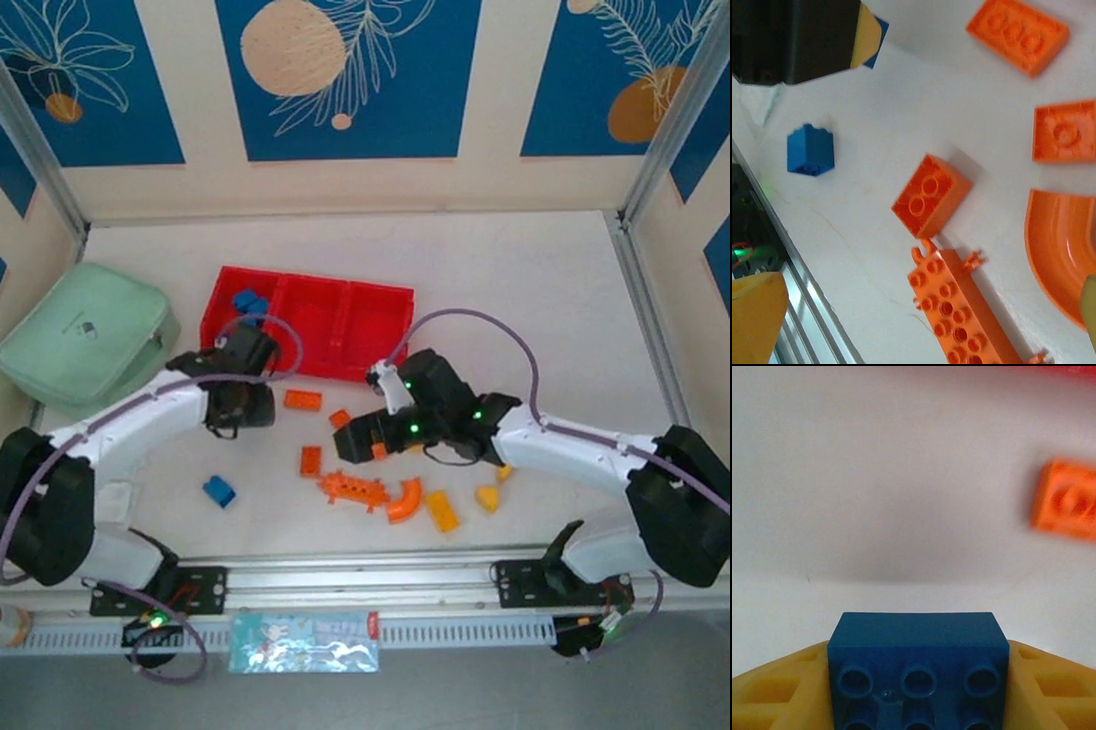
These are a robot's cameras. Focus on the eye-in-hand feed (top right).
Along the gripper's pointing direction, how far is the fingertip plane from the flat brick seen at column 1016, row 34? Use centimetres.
13.8 cm
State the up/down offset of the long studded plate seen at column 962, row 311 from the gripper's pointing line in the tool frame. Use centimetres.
6.7 cm down
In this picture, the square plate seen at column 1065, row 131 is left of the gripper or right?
right
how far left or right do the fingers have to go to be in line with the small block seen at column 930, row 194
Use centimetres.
0.2 cm left
